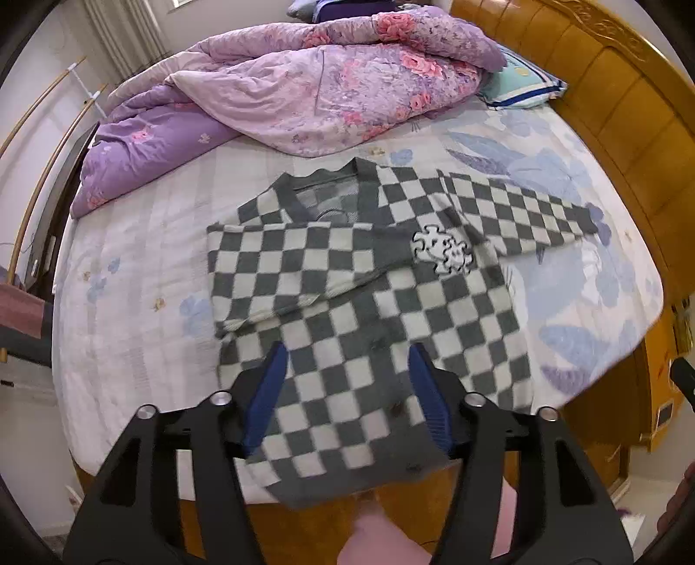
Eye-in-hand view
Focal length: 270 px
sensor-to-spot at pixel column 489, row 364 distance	0.410m
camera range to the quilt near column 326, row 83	0.576m
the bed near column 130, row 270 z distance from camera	0.534m
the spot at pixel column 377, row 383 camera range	0.414m
